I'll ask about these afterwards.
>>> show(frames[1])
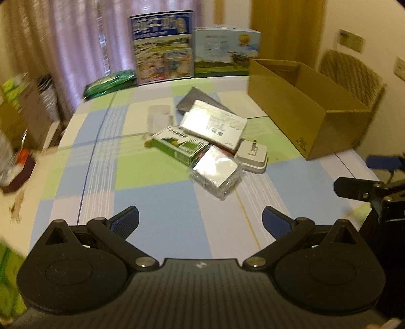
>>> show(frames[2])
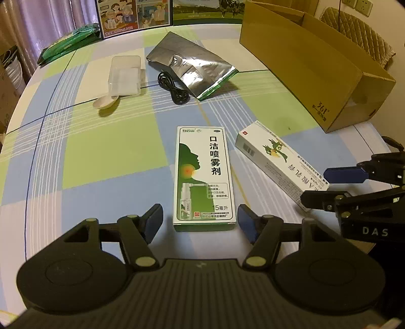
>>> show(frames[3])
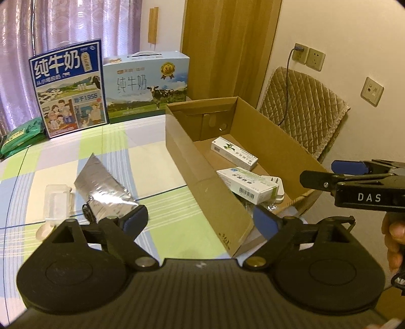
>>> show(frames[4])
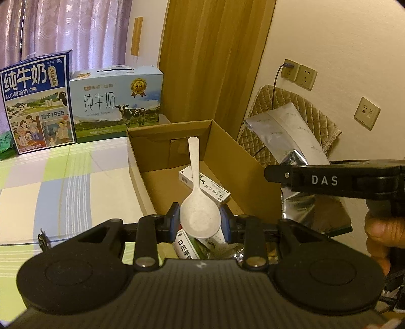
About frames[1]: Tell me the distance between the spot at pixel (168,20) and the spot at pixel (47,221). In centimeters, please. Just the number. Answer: 68.1
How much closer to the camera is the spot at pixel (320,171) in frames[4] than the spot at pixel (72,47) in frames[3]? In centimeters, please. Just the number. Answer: 23.6
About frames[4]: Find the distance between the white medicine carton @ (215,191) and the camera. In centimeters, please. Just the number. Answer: 42.0
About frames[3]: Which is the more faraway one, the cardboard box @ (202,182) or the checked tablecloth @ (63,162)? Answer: checked tablecloth
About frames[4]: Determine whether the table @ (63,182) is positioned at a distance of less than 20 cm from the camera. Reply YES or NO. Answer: NO
